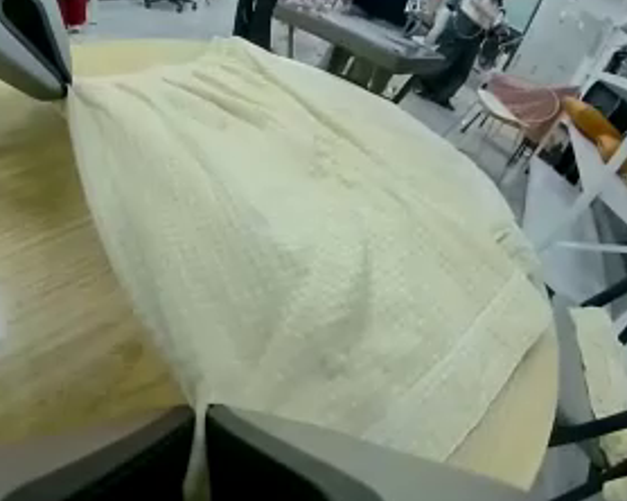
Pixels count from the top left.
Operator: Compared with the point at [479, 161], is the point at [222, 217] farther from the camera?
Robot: no
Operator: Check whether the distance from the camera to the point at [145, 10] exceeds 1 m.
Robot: yes
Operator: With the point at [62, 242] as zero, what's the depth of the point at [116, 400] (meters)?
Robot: about -0.026 m
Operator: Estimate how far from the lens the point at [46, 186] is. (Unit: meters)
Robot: about 0.153 m
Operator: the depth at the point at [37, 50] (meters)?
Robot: about 0.167 m
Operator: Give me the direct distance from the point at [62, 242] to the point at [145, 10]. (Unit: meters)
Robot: about 4.255 m
